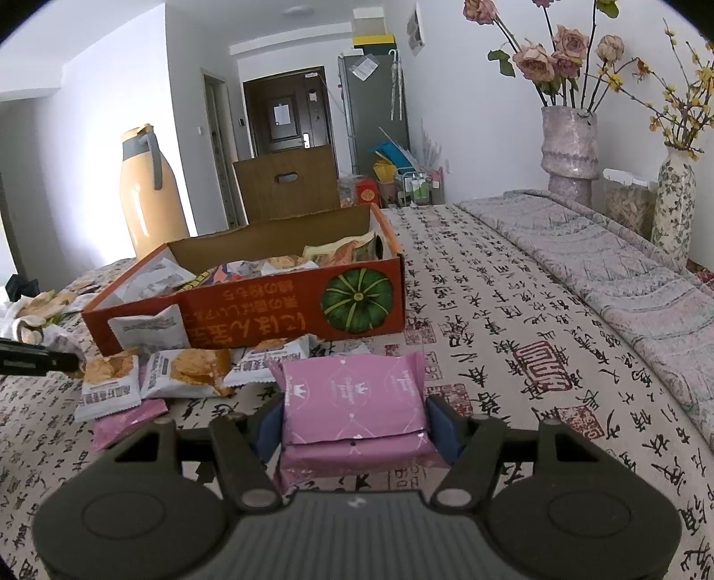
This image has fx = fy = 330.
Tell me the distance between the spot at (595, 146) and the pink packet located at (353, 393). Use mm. about 697 millimeters
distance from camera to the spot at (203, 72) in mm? about 2518 millimeters
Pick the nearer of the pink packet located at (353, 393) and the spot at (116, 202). the pink packet located at (353, 393)
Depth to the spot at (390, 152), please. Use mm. about 2488 millimeters
